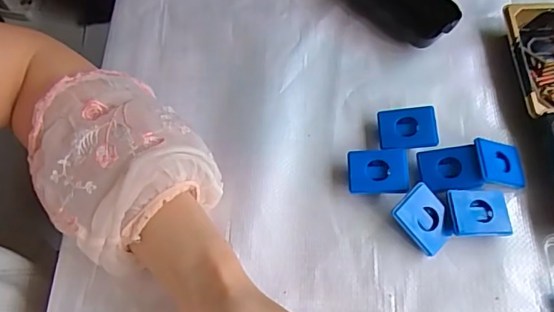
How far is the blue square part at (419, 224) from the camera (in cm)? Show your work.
Endpoints: (404, 196), (446, 242)
True size ≈ 4.5 cm
Apparent size = √((446 − 404)² + (242 − 196)²) = 62 px
Focal length ≈ 490 px
Depth = focal length × true size ÷ apparent size = 490 × 4.5 ÷ 62 = 35.6 cm
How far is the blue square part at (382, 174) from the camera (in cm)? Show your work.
Endpoints: (348, 171), (408, 171)
True size ≈ 4.7 cm
Apparent size = 408 − 348 = 60 px
Depth = focal length × true size ÷ apparent size = 490 × 4.7 ÷ 60 = 38.4 cm
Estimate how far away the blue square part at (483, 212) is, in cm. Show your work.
Endpoints: (450, 212), (508, 213)
True size ≈ 4.3 cm
Apparent size = √((508 − 450)² + (213 − 212)²) = 58 px
Depth = focal length × true size ÷ apparent size = 490 × 4.3 ÷ 58 = 36.3 cm
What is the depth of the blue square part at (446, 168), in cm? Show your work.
Endpoints: (420, 174), (479, 165)
True size ≈ 4.6 cm
Apparent size = √((479 − 420)² + (174 − 165)²) = 60 px
Depth = focal length × true size ÷ apparent size = 490 × 4.6 ÷ 60 = 37.6 cm
